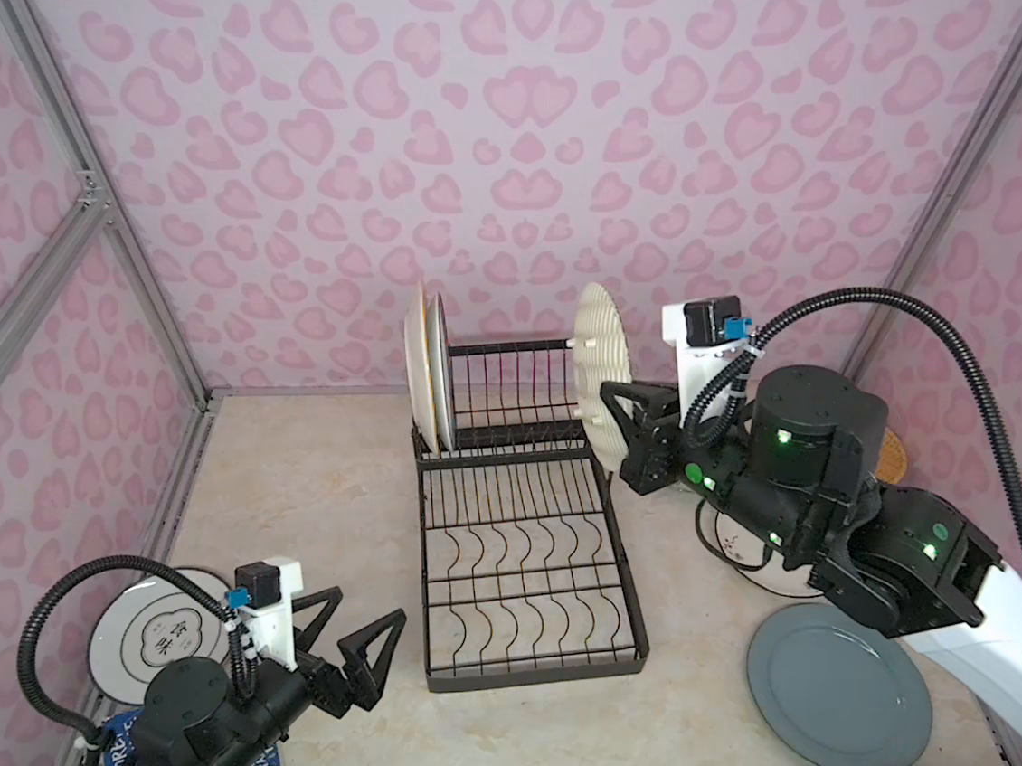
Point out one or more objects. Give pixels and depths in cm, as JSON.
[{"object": "white plate orange sunburst", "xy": [446, 407], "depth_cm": 92.4}, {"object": "star plate yellow rim", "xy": [417, 335], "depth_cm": 72.5}]
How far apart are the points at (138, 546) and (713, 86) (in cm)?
107.3
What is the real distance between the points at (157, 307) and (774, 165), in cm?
96.1
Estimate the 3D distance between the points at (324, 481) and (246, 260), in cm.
36.8
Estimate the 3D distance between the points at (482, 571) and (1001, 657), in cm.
66.1
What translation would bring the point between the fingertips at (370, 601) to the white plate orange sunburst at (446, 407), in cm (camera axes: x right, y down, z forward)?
5.9, -20.6, 26.0
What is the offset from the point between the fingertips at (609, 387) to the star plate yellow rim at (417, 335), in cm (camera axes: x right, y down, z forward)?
-18.0, -6.9, 14.2
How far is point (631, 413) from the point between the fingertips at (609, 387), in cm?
3.1
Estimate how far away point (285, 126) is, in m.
0.91
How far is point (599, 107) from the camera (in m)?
0.90
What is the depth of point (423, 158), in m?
0.95
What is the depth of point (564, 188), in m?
0.98
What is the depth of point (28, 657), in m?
0.44
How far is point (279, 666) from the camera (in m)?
0.58
